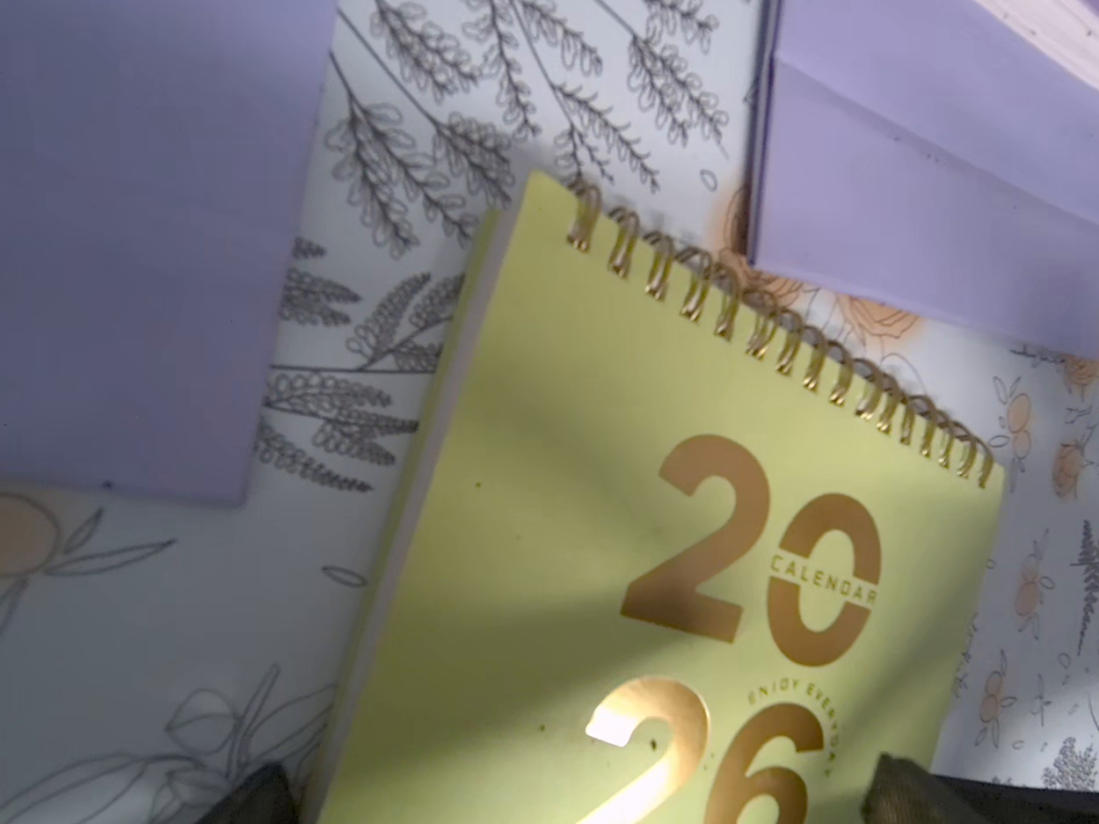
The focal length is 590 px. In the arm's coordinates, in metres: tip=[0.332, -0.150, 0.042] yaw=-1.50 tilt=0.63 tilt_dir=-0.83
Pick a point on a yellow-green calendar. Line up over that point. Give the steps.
Yellow-green calendar: pixel (678, 578)
Where the gripper would land: (547, 751)
Gap right in the image ≈ 0.028 m
Gap up in the image ≈ 0.026 m
Image right, in the arm's axes = (cos(yaw), sin(yaw)) = (cos(-1.50), sin(-1.50)) = (0.071, -0.997)
Image up, in the arm's axes = (-sin(yaw), cos(yaw)) = (0.997, 0.071)
Move = gap right * image right + gap up * image up = 0.028 * (0.071, -0.997) + 0.026 * (0.997, 0.071) = (0.028, -0.026) m
Target = tip + move = (0.332, -0.150) + (0.028, -0.026) = (0.360, -0.176) m
Length of the move = sqrt(0.028^2 + (-0.026)^2) = 0.038 m
Lined up before moving (within 0.02 m)? 0.038 >= 0.02, so no
